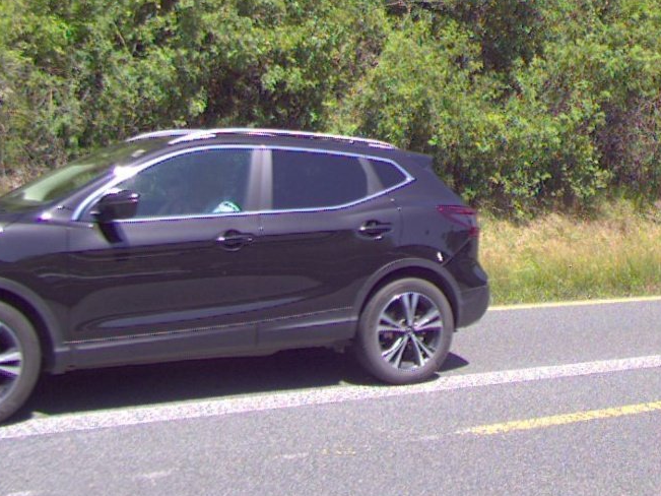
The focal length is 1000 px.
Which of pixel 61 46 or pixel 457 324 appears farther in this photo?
pixel 61 46

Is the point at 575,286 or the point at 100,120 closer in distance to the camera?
the point at 575,286

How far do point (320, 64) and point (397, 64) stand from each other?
1.06m

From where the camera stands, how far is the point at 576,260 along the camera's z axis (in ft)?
23.8

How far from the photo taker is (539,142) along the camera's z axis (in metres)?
15.6

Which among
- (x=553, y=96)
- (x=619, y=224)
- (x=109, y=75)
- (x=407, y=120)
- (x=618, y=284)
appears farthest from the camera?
(x=553, y=96)

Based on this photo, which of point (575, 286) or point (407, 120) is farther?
point (407, 120)

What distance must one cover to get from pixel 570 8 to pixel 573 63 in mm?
962

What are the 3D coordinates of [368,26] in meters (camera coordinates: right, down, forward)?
(0.62, -3.36, 15.67)

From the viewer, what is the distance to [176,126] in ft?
43.5

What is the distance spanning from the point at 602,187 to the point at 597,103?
4.49ft

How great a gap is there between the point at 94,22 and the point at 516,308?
726 cm

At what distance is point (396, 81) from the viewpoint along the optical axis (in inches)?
494

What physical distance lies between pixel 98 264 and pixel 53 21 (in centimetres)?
765

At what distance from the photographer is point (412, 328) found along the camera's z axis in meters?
6.64

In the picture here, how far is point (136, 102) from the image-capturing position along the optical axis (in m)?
13.3

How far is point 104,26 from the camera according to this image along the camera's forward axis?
14.0m

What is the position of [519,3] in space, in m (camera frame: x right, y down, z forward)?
(3.05, -3.77, 15.67)

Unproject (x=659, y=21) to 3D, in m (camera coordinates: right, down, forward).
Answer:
(5.03, -3.30, 14.63)

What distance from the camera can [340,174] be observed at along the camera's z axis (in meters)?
7.56

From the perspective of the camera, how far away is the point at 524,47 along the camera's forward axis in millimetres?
17245

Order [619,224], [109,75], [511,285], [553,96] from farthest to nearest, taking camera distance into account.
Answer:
[553,96] > [619,224] > [109,75] > [511,285]

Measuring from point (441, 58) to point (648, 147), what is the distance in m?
4.32
